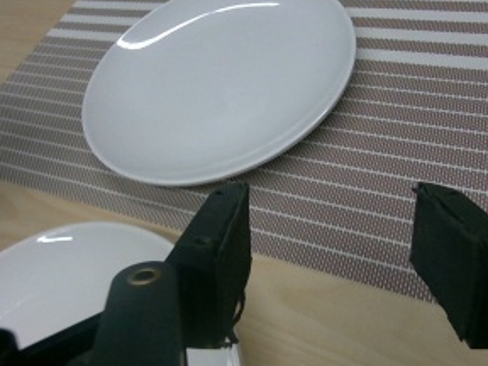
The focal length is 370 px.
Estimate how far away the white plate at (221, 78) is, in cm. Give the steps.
Physical size ≈ 19.6 cm
Edges: (89, 145), (347, 16)
Size in pixels = sqrt((347 - 89)^2 + (145 - 16)^2) = 288 px
Depth = focal length * physical size / size in pixels = 370 * 19.6 / 288 = 25.2 cm
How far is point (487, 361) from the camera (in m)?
0.155
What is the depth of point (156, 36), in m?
0.309
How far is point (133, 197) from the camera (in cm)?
23.8
